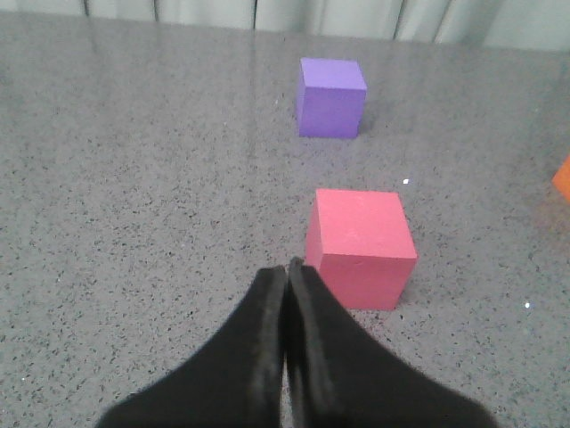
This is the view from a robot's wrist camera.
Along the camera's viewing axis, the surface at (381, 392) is 6.4 centimetres out.
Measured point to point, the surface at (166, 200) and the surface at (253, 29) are 37.4 centimetres apart.
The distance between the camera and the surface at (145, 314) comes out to 29.2 centimetres.
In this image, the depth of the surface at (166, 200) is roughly 37.2 centimetres.
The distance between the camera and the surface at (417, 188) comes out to 41.0 centimetres.
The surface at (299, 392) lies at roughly 8.7 centimetres from the camera.
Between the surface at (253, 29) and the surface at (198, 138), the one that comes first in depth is the surface at (198, 138).
